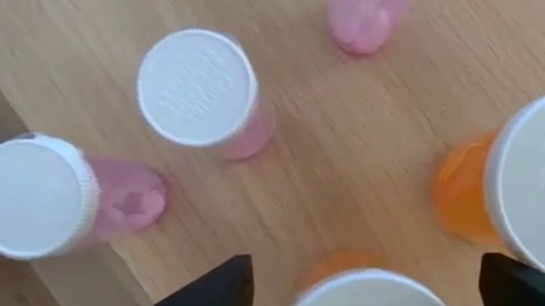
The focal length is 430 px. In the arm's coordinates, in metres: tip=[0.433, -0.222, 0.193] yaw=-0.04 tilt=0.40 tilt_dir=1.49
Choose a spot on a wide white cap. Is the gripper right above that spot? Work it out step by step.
Wide white cap: at (32, 192)
Going straight down, the gripper lands at: (374, 271)
Offset right in the image ≈ -0.077 m
Offset up in the image ≈ 0.019 m
Image right, in the arm's axes = (cos(yaw), sin(yaw)) = (cos(-0.04), sin(-0.04)) = (0.999, -0.040)
Image up, in the arm's axes = (-sin(yaw), cos(yaw)) = (0.040, 0.999)
Move = offset right × image right + offset up × image up = -0.077 × (0.999, -0.040) + 0.019 × (0.040, 0.999) = (-0.076, 0.022) m
New position = tip + move = (0.433, -0.222) + (-0.076, 0.022) = (0.357, -0.200) m
Length of the move = √((-0.076)² + 0.022²) = 0.079 m
Lined up (within 0.02 m)? 0.079 ≥ 0.02, so no
